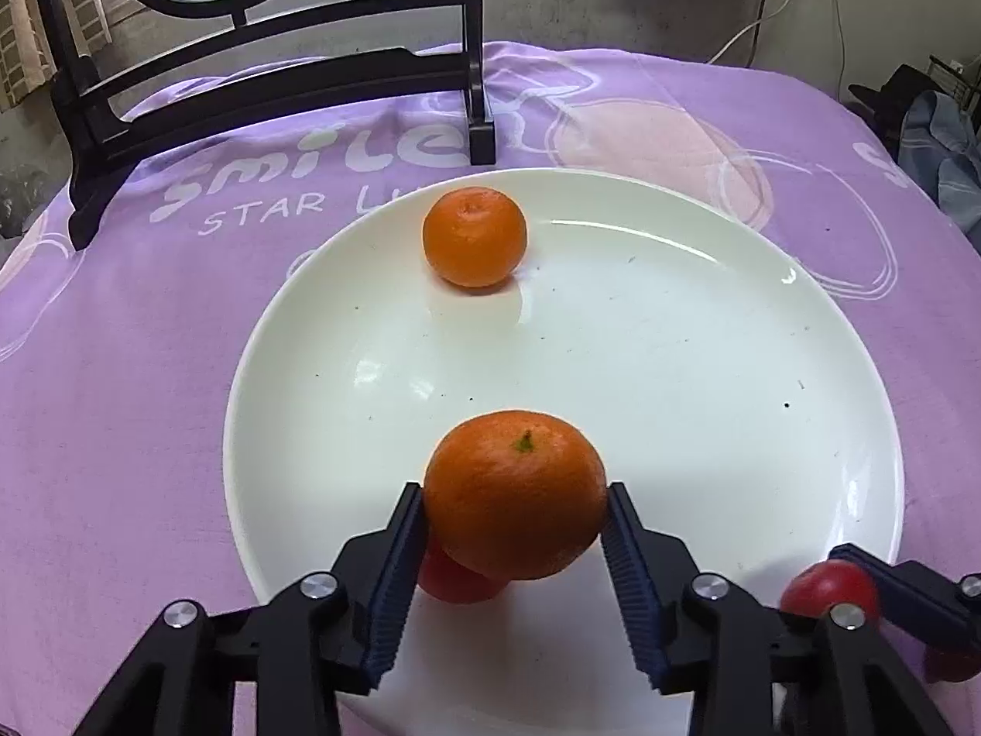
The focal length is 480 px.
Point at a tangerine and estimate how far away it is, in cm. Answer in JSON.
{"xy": [514, 493], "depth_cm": 9.7}
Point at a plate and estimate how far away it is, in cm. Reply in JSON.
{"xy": [714, 349], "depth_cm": 20.1}
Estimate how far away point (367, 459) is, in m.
0.168
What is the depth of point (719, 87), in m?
0.365
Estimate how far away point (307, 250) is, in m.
0.231
